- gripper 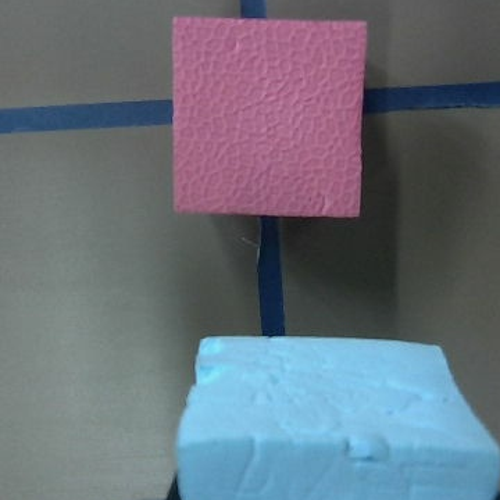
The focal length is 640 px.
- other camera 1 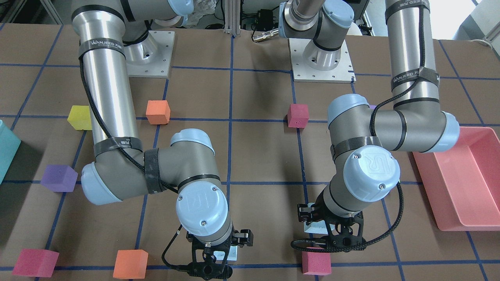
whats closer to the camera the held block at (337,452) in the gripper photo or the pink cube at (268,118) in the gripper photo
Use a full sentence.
Measured from the camera, the closer of the held block at (337,452) in the gripper photo and the pink cube at (268,118) in the gripper photo is the held block.
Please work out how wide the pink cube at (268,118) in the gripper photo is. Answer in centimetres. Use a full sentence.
The physical width of the pink cube at (268,118) in the gripper photo comes out to 5.8 cm.
